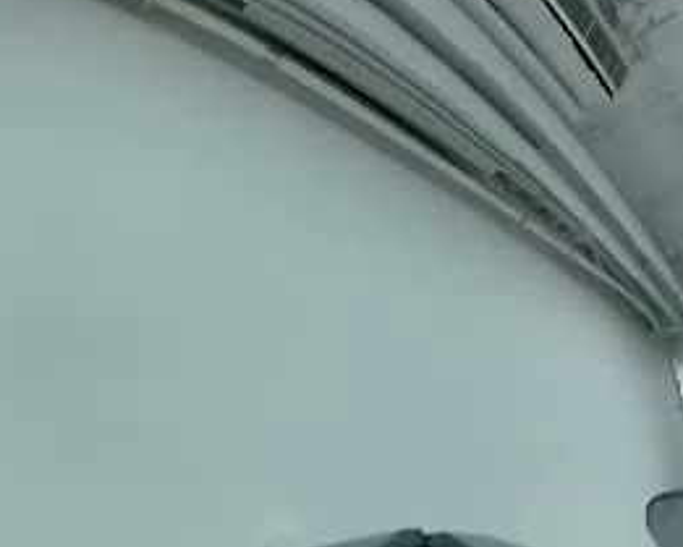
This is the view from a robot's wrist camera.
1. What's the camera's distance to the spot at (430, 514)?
approximately 0.871 meters
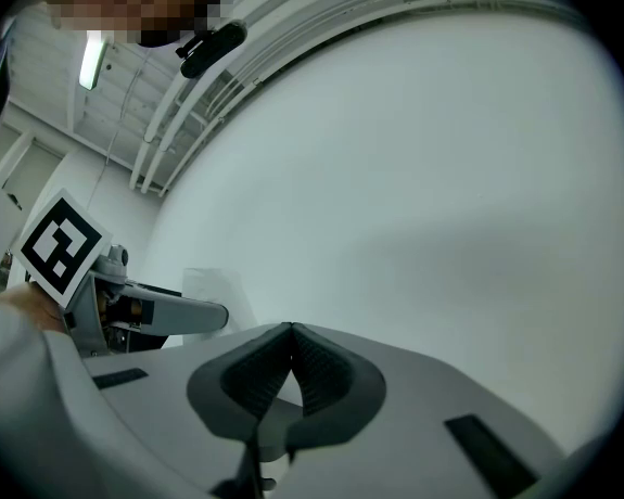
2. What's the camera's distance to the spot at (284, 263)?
approximately 0.248 meters
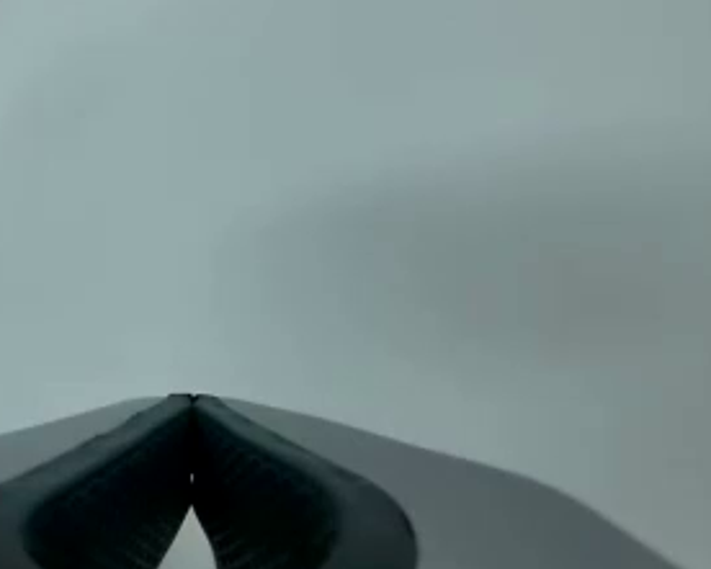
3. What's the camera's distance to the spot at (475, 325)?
approximately 0.182 meters
